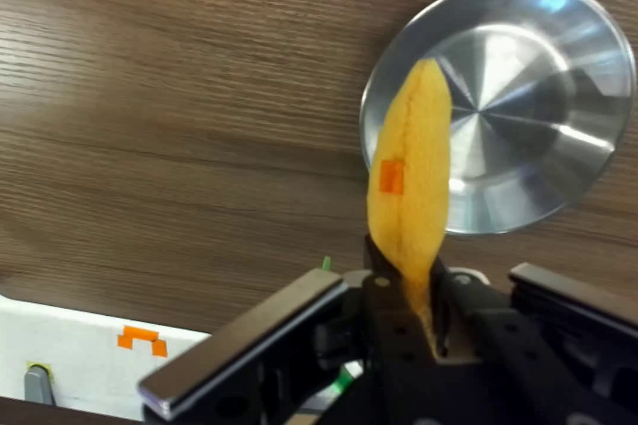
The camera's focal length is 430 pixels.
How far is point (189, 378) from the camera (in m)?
0.085
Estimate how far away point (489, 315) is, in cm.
10.3
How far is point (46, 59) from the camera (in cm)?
26.3
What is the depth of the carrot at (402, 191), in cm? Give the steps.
Actual size ≈ 2.7 cm
Endpoints: (368, 190), (448, 193)
Size in pixels = √((448 - 368)² + (193 - 190)²) = 80 px
Depth = focal length × actual size / size in pixels = 430 × 2.7 / 80 = 14.5 cm
